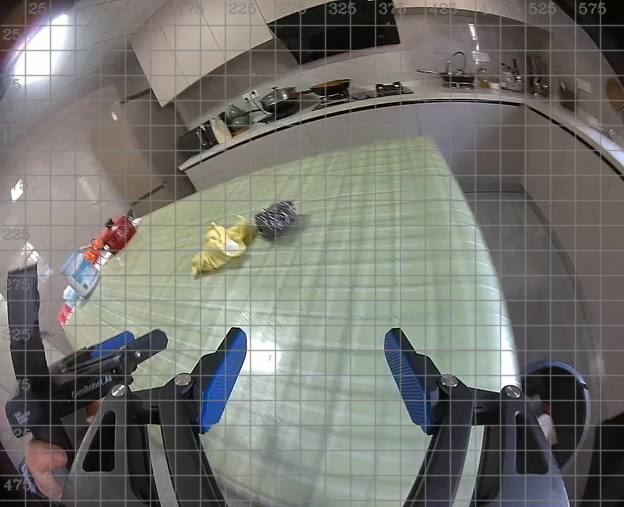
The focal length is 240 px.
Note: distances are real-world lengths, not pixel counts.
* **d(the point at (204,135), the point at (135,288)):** 1805 millimetres
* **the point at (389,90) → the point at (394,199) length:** 1494 millimetres
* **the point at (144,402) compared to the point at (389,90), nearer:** The point at (144,402)
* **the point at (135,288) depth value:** 439 millimetres
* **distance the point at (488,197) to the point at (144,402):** 2031 millimetres
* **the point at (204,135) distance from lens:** 1678 millimetres
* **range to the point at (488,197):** 1421 millimetres
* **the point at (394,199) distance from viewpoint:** 338 millimetres
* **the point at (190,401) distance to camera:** 67 millimetres
